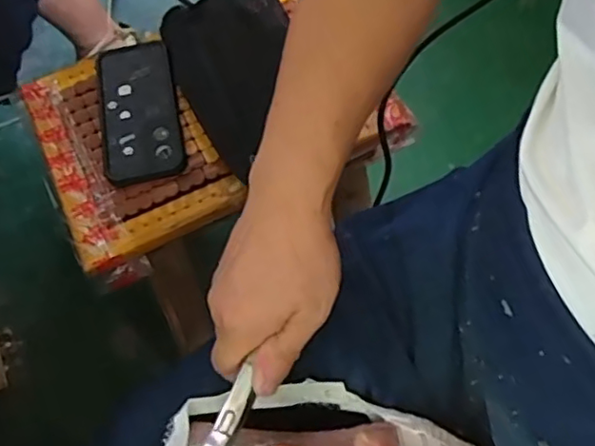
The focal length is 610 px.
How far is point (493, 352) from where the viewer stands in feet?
1.142

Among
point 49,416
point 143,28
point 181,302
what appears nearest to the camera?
point 181,302

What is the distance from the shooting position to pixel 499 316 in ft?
1.092

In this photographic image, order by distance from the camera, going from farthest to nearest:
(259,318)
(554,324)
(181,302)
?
(181,302) → (259,318) → (554,324)

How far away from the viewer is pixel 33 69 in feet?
4.569

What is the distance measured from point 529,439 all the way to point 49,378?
0.892 meters

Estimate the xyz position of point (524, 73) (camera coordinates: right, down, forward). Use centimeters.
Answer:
(44.6, -29.5, 120.8)

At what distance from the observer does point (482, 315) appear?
0.362 m

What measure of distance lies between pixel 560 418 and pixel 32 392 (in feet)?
3.038

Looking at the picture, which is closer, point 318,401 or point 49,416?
point 318,401

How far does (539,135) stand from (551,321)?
0.092m

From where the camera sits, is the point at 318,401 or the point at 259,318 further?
the point at 318,401

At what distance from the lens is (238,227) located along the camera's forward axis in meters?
0.388

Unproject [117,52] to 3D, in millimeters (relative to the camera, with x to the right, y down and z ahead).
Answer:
(-195, -184, 651)

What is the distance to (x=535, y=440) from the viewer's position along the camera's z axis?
331 mm

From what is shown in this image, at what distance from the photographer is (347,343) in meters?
0.410

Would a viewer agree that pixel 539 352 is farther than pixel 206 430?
No

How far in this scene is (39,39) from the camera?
1344 millimetres

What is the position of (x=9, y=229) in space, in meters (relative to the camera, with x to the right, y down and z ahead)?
(-0.539, 0.013, 1.127)

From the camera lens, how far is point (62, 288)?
1.159 meters

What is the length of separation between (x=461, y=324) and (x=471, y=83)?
87.6 centimetres

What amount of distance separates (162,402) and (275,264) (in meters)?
0.191

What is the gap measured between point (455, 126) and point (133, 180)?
2.639ft
